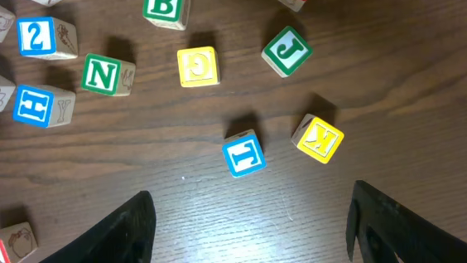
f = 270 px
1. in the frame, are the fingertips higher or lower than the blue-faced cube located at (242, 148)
lower
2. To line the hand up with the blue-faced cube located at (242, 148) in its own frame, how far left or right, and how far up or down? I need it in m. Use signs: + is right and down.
-0.004, 0.048
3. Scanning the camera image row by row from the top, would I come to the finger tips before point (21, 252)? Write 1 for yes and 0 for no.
1
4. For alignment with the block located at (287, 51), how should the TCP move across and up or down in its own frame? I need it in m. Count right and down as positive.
0.033, -0.026
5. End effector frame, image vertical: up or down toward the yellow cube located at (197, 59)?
up
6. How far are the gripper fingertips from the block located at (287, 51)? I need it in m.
0.153
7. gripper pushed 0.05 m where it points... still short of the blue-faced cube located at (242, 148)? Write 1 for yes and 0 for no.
1
